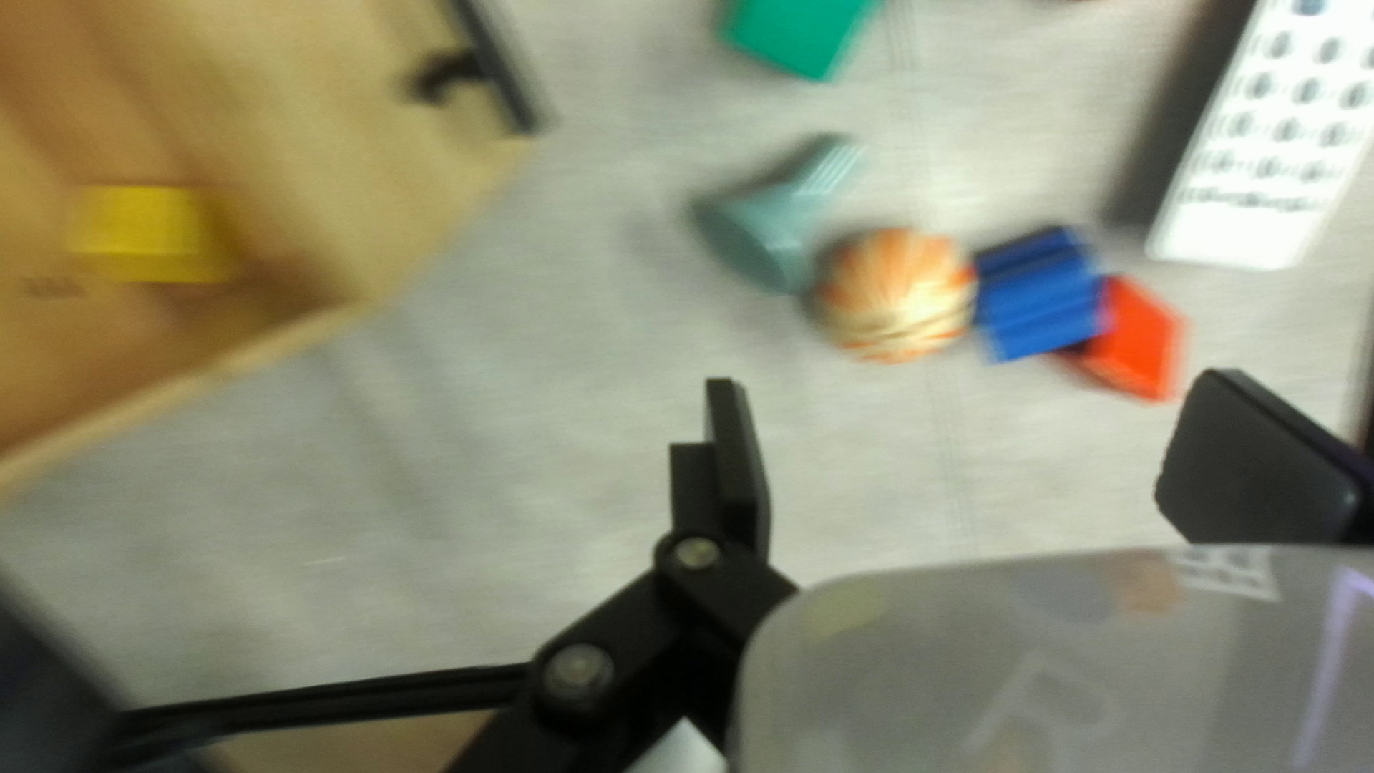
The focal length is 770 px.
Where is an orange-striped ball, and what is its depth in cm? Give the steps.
Pixel: (897, 293)
Edge pixels: (812, 295), (974, 295)
Span in pixels = 974 − 812 = 162 px
True span ≈ 6.1 cm
Depth = focal length × true span / span in pixels = 770 × 6.1 / 162 = 29.0 cm
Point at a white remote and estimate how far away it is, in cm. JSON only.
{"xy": [1278, 137], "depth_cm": 25.1}
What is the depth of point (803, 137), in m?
0.30
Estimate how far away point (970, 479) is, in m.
0.38
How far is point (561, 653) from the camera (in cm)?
10.0
